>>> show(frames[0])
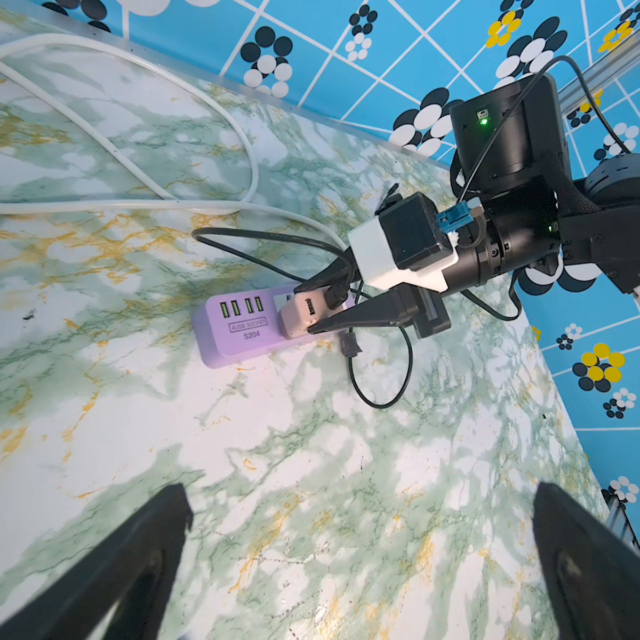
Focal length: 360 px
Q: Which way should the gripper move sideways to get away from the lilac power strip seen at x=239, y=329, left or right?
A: Right.
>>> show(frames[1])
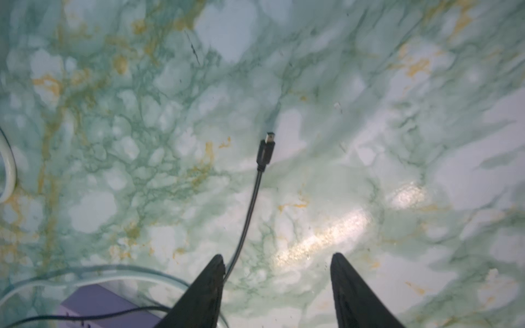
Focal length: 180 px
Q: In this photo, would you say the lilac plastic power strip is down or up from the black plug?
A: Down.
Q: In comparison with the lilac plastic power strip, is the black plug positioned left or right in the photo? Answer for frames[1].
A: Right.
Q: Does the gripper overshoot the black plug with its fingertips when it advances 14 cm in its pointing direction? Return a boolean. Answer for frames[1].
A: True
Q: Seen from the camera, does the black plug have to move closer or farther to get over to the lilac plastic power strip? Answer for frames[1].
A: Farther.
